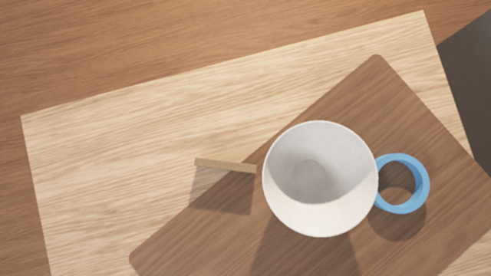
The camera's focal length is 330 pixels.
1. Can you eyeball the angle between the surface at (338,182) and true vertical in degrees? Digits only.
34
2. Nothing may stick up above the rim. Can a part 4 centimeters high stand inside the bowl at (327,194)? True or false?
true
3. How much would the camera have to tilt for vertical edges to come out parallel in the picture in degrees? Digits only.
84
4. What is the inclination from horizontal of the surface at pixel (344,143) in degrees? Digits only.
60
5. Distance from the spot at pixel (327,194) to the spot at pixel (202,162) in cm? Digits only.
21
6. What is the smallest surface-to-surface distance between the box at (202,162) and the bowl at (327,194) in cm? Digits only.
3
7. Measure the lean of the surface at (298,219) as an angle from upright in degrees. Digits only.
30
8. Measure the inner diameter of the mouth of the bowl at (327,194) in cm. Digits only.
16
